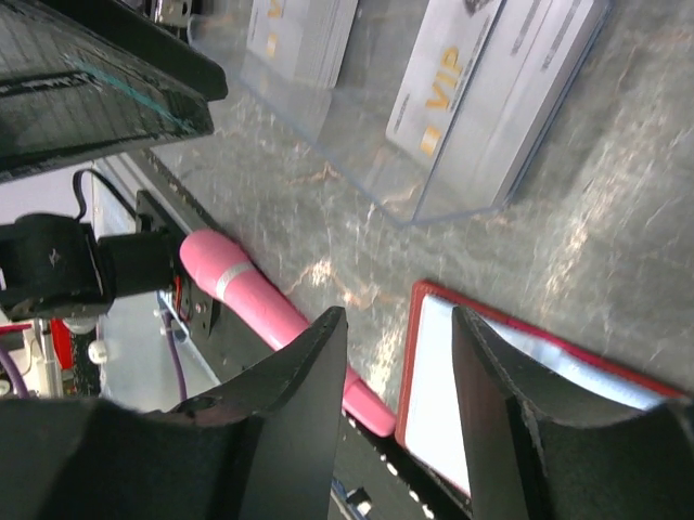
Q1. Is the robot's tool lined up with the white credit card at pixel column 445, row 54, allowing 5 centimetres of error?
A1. yes

